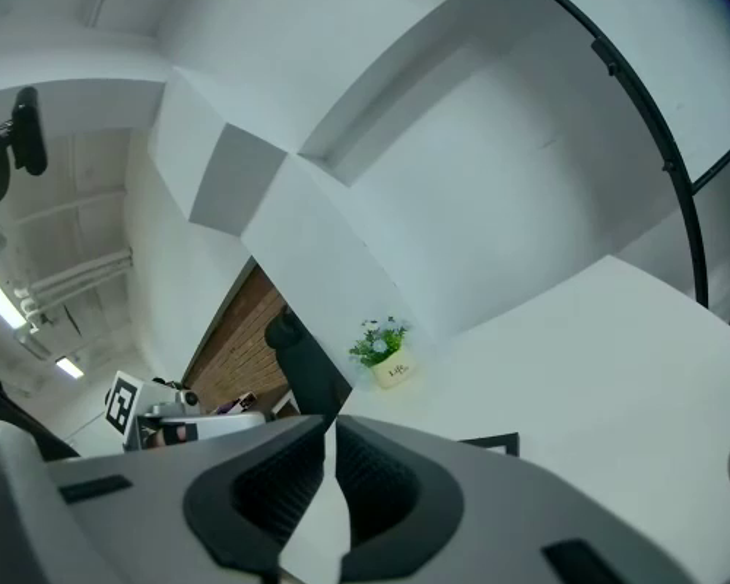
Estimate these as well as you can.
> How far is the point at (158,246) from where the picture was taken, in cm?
about 122.8 centimetres
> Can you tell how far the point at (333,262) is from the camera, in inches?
about 26.3 inches
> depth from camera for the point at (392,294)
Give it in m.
about 0.630 metres
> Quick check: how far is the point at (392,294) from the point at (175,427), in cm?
about 56.4 centimetres
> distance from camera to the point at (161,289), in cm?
about 144.8 centimetres
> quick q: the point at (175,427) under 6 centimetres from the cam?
no
